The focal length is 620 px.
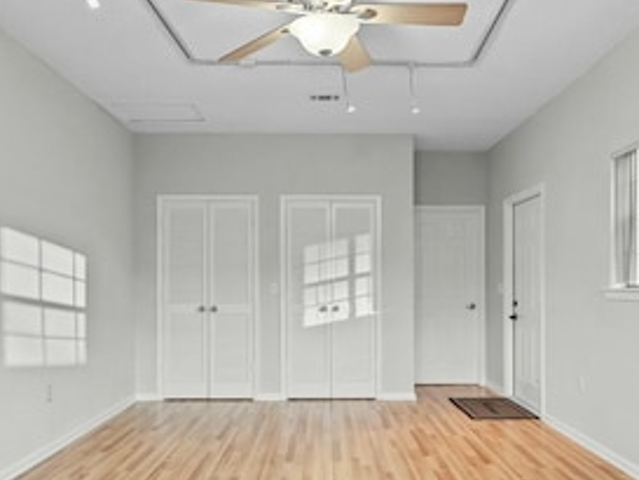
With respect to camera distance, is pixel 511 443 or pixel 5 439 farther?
pixel 511 443

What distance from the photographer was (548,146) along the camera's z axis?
5238 mm

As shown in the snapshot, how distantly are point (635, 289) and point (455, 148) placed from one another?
3.56 m

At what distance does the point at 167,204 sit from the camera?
20.9ft

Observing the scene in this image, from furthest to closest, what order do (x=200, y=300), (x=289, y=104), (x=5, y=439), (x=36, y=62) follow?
(x=200, y=300)
(x=289, y=104)
(x=36, y=62)
(x=5, y=439)

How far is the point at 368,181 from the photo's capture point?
6377 millimetres

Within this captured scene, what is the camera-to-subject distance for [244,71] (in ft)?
15.0

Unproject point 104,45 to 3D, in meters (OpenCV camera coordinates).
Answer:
(-1.36, -1.21, 4.09)

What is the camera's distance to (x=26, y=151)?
4071 millimetres

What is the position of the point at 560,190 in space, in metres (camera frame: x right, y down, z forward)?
(1.92, -0.37, 4.95)

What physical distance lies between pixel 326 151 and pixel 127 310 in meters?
2.52

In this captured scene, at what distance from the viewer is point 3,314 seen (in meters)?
3.69

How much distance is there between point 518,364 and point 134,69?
14.4 feet

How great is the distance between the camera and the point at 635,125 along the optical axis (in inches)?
150

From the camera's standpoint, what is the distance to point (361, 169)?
21.0 feet

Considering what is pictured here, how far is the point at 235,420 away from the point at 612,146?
12.0 feet

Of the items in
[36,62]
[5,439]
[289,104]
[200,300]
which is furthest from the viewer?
[200,300]

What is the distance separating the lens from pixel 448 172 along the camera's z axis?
721 cm

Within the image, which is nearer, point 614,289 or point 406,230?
point 614,289

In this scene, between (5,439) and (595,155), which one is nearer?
(5,439)

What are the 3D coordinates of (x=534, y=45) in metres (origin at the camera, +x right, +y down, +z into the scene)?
(1.37, -1.21, 4.03)

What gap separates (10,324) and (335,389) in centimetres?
337

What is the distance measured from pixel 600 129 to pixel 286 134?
122 inches
